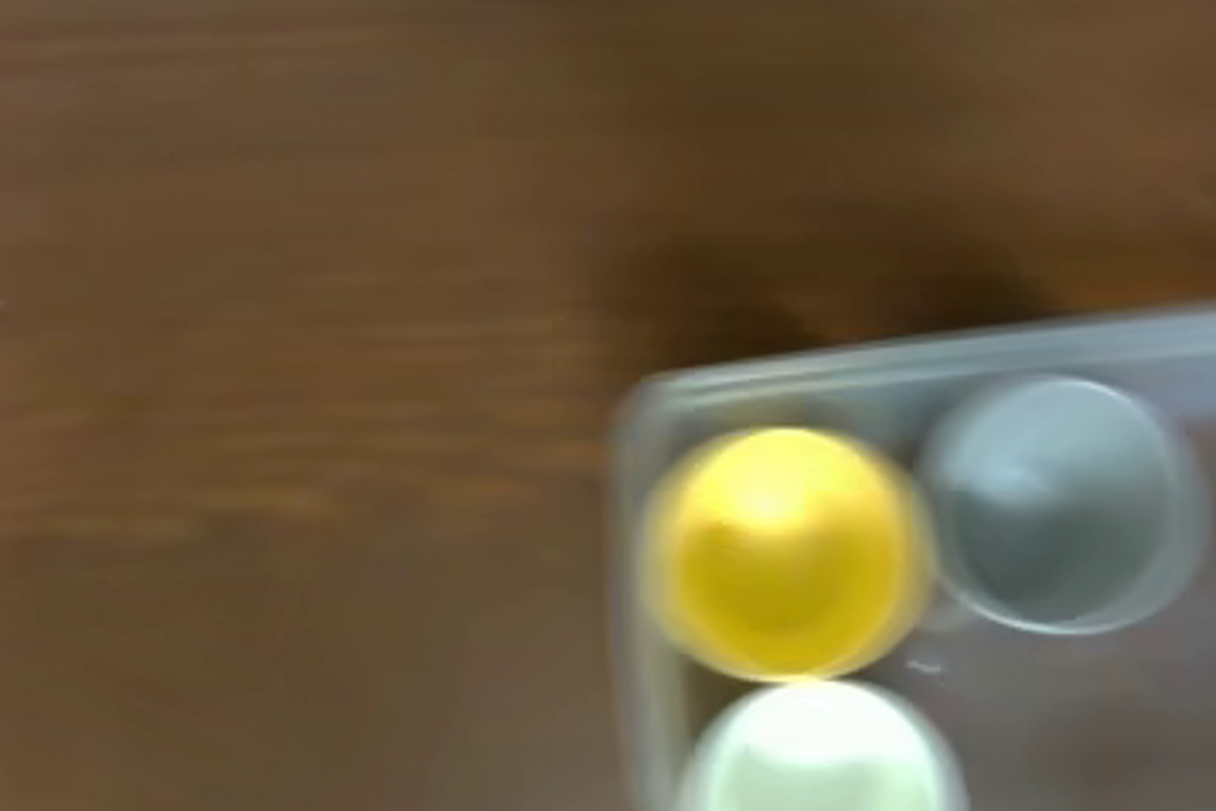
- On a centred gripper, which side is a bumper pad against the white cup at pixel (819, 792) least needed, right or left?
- Left
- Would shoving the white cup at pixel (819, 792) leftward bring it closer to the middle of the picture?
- Yes
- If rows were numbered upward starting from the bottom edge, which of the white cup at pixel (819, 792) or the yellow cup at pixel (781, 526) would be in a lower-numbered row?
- The white cup
